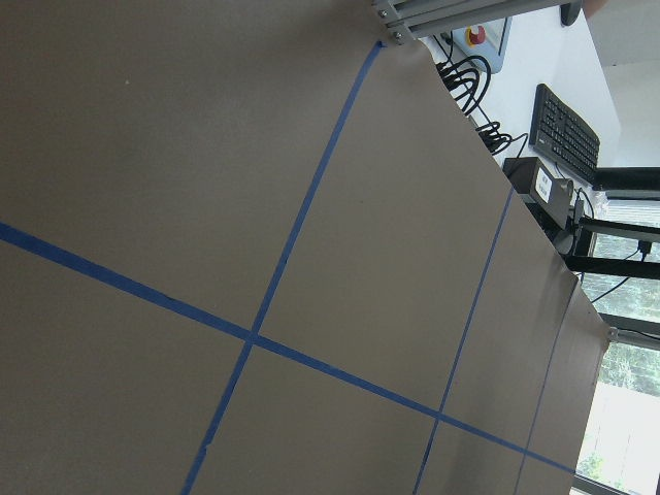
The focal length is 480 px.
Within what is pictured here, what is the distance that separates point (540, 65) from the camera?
105.5cm

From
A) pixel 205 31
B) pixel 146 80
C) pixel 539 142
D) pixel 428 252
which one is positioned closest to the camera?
pixel 146 80

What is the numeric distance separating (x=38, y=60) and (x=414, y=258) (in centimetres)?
46.0

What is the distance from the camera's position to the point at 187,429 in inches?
16.37

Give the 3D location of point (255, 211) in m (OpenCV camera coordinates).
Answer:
(-0.069, -0.035, 0.442)

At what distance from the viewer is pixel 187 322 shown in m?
0.405

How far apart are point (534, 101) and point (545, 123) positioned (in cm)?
5.6

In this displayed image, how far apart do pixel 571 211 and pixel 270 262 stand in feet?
3.361

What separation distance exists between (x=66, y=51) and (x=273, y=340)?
29.8cm

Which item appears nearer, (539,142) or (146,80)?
(146,80)

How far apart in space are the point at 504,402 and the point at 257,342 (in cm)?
60.9

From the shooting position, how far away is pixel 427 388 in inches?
27.12

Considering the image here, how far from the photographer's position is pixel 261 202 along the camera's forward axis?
446mm

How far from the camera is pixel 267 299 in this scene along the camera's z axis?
18.25 inches

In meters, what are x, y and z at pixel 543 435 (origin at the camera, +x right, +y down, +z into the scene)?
(0.472, 0.411, 1.054)

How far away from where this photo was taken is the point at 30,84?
30.7 centimetres

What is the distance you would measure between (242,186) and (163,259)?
0.317 feet

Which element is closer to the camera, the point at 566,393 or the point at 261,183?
the point at 261,183

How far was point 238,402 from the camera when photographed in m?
0.451

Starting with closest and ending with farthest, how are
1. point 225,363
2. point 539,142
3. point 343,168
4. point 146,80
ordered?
point 146,80 < point 225,363 < point 343,168 < point 539,142

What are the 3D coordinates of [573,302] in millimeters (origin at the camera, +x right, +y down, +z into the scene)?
(560, 122, 1100)

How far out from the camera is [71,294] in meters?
0.338

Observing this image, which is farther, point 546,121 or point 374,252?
point 546,121
